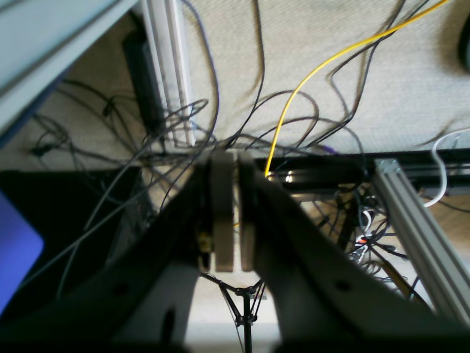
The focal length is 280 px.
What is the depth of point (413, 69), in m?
0.618
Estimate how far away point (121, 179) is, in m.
0.802
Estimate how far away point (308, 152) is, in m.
0.781
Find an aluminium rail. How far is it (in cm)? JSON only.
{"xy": [422, 232], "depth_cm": 59.7}
